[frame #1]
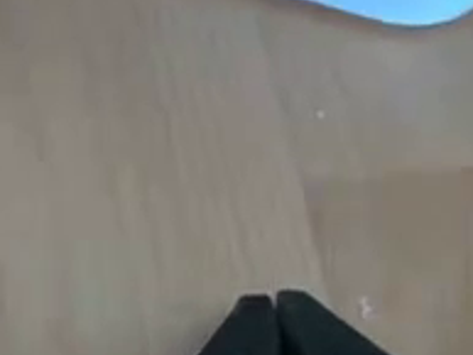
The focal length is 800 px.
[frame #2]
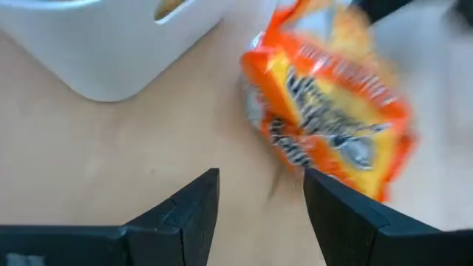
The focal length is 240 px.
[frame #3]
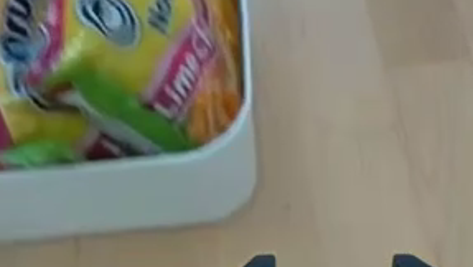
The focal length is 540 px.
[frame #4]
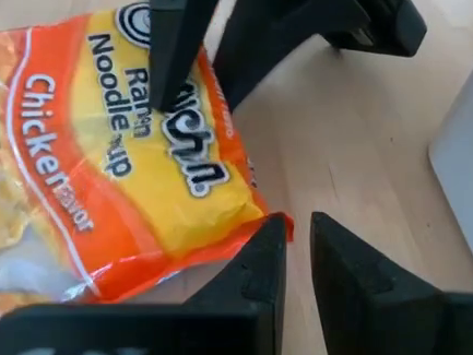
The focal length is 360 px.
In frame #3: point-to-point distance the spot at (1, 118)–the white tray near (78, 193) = 0.044 meters.
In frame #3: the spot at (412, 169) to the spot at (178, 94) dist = 0.125 meters.
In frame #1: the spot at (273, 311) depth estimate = 0.099 meters.
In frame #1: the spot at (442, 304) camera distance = 0.120 meters.
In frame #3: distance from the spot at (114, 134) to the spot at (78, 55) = 0.033 meters.
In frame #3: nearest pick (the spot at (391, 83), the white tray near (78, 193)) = The white tray near (78, 193).
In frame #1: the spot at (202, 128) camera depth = 0.116 meters.
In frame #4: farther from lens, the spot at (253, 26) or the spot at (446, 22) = The spot at (446, 22).
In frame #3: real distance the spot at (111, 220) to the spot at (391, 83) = 0.156 meters.
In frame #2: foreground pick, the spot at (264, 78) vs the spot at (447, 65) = The spot at (264, 78).
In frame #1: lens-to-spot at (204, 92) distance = 0.119 meters.
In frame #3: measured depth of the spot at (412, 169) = 0.253 meters.
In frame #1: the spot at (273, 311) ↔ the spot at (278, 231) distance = 0.018 meters.
